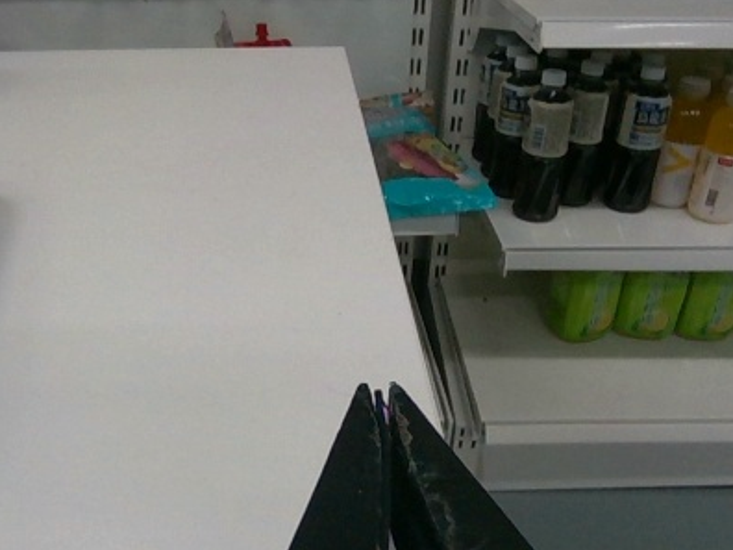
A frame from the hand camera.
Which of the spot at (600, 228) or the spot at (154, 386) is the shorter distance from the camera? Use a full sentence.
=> The spot at (600, 228) and the spot at (154, 386) differ in depth, and the closer of them is the spot at (154, 386).
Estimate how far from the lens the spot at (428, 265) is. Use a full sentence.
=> The spot at (428, 265) sits 1414 millimeters from the camera.
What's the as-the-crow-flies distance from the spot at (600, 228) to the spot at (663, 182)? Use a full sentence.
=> Measured point to point, the spot at (600, 228) and the spot at (663, 182) are 134 millimeters apart.
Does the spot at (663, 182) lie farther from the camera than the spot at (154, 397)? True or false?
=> True.
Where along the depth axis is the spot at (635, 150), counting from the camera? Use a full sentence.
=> Seen from the camera, the spot at (635, 150) lies at a depth of 1062 millimeters.
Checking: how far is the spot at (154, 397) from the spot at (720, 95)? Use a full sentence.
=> The 3D distance between the spot at (154, 397) and the spot at (720, 95) comes to 998 millimeters.
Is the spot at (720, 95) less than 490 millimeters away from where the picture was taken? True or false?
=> False.
